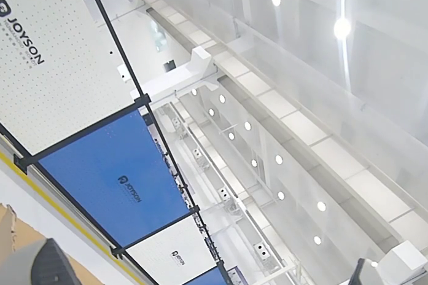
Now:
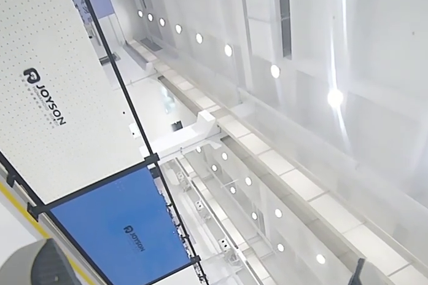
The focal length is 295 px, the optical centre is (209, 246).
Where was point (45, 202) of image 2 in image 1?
[32, 153]
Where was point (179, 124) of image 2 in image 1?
[172, 64]
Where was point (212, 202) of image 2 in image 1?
[210, 149]
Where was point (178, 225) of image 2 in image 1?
[175, 175]
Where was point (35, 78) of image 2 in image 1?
[6, 10]
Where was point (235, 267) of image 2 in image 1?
[235, 216]
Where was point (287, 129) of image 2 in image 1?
[289, 66]
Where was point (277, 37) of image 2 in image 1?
out of view
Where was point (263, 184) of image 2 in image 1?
[263, 129]
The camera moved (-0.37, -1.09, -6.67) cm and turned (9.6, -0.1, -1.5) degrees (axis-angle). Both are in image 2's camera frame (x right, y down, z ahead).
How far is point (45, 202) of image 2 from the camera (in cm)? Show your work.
Same point in image 1: (32, 153)
Lens distortion: too large to triangulate
Estimated depth ~ 258.4 cm
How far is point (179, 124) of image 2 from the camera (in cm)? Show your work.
Same point in image 1: (172, 64)
Lens distortion: too large to triangulate
Estimated depth ~ 796.0 cm
